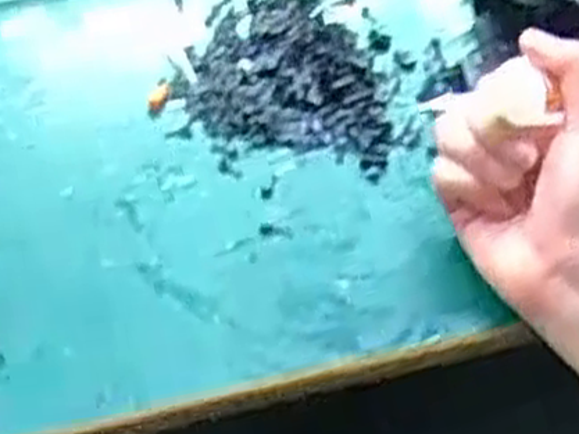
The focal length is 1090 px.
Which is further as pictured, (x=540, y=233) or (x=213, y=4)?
(x=213, y=4)

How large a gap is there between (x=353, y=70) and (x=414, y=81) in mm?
34

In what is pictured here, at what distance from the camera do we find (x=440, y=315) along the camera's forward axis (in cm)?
48.5

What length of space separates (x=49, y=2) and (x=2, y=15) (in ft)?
0.096

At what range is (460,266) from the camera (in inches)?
19.79

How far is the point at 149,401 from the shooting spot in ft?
1.465

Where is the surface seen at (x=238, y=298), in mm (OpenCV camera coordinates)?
(-23, 37, 490)

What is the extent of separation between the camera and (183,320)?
0.481m

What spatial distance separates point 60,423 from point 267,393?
0.086m

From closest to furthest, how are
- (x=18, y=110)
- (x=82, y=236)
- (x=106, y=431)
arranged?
(x=106, y=431) → (x=82, y=236) → (x=18, y=110)

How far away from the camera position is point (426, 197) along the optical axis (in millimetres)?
533

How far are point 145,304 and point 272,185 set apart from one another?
0.091 m

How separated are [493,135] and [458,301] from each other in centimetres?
7.7

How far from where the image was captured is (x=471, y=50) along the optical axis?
23.89 inches

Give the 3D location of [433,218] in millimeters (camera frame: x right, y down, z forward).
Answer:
(68, 1, 522)

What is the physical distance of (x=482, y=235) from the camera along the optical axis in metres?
0.491

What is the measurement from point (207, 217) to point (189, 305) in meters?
0.054

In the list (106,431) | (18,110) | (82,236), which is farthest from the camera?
(18,110)

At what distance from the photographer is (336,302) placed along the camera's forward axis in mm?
488

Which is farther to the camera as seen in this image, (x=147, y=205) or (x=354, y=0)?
(x=354, y=0)

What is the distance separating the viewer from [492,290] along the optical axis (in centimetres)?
48.9

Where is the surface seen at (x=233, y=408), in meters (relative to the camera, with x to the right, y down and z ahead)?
(-0.023, 0.079, 0.457)

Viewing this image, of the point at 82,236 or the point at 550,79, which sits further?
the point at 82,236
